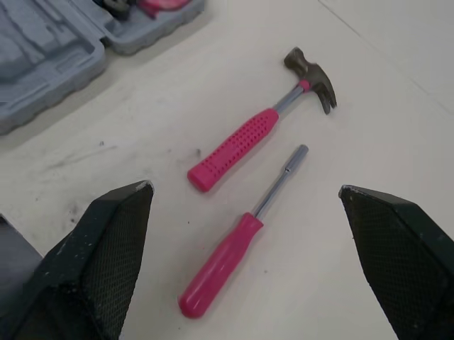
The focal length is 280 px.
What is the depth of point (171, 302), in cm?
20.0
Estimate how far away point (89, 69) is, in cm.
22.6
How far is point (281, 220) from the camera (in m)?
0.234
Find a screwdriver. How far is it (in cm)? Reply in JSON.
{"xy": [210, 279], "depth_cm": 19.5}
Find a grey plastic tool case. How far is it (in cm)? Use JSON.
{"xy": [51, 38], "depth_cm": 22.8}
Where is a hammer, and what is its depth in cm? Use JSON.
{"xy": [210, 170], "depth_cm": 22.7}
